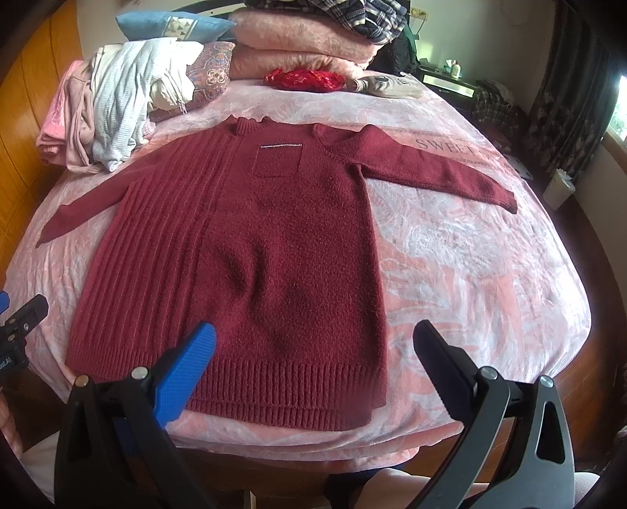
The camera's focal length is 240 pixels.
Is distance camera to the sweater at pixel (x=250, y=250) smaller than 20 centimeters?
no
